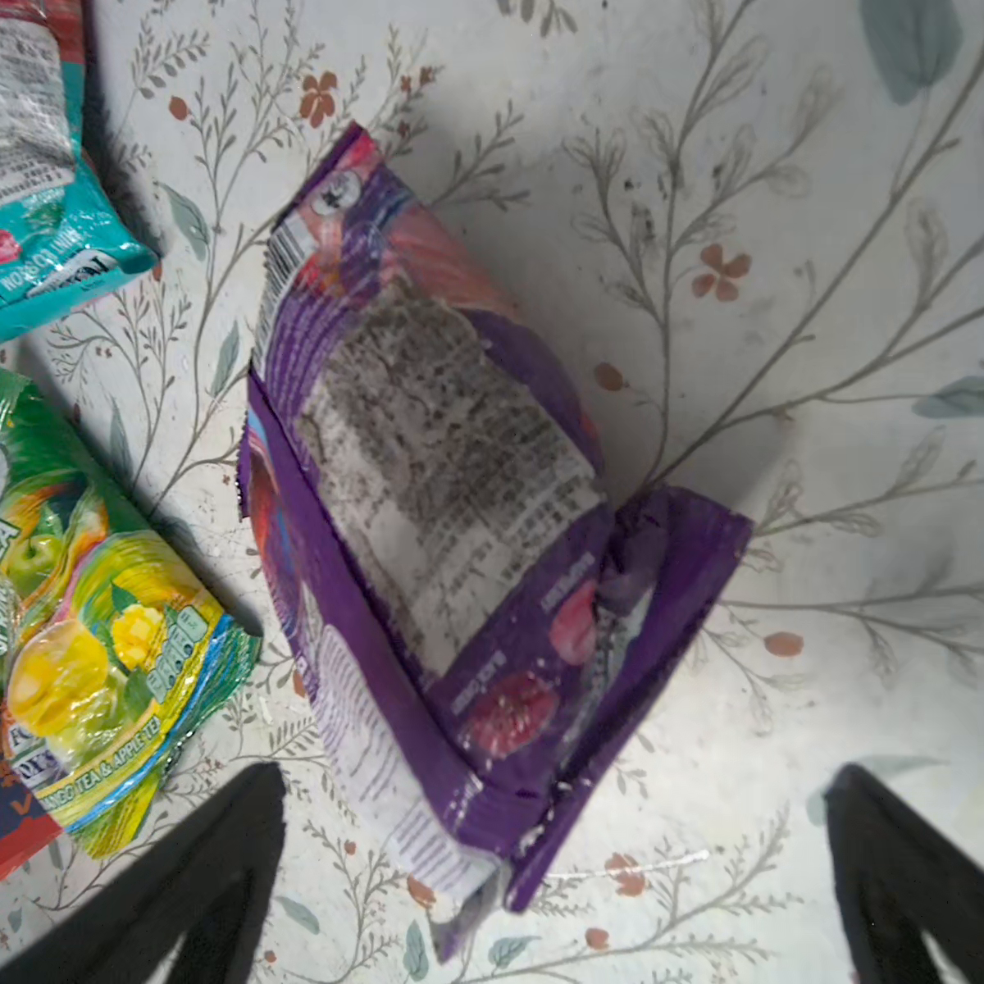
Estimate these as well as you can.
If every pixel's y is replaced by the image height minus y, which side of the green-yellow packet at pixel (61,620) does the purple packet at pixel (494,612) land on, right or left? Right
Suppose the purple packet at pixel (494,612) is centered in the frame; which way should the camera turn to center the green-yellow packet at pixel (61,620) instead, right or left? Left
